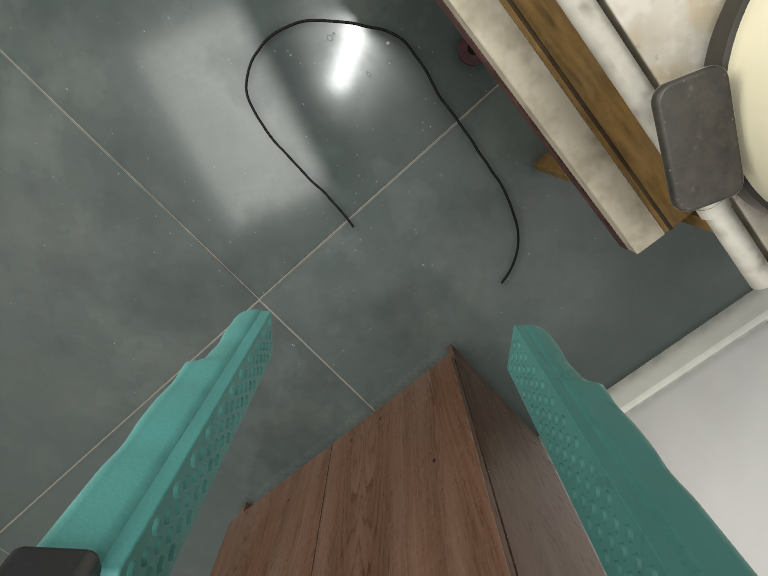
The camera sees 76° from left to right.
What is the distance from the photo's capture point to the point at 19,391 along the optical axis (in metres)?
1.334

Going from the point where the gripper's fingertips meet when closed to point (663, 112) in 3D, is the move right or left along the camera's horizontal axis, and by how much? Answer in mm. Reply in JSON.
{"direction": "right", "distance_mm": 190}

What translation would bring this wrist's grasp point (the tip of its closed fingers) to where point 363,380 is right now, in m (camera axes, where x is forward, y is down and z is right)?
(1.153, 0.232, -0.058)

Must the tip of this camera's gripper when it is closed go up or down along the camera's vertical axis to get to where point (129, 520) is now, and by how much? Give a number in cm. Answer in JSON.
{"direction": "down", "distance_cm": 1.9}

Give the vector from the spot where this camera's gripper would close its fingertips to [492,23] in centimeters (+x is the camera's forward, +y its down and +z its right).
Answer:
(31.5, -27.9, 10.4)

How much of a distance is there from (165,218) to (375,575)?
0.898m

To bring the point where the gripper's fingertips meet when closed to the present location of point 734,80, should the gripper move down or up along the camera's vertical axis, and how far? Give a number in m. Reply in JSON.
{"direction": "up", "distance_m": 0.161}

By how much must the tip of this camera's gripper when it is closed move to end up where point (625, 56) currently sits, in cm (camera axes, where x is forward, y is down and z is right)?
(20.0, -19.2, 17.9)

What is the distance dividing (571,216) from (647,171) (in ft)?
2.177

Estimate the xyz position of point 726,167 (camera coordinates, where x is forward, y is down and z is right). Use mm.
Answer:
(349, -86, 244)

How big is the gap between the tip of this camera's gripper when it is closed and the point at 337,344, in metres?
1.132

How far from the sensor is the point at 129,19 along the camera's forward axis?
3.388 ft

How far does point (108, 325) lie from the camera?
4.160 ft

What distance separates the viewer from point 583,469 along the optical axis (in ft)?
0.348

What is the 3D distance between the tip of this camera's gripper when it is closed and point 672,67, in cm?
34.6

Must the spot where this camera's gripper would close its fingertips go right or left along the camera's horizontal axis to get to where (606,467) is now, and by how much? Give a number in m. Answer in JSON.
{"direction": "right", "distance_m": 0.042}

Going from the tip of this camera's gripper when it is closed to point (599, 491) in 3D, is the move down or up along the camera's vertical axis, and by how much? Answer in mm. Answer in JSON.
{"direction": "down", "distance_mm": 23}

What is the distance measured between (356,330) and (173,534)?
118.6cm

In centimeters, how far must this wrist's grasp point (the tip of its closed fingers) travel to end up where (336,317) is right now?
109.9

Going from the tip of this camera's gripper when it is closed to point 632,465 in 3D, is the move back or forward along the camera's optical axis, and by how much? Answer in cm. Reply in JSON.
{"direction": "back", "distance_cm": 7.0}
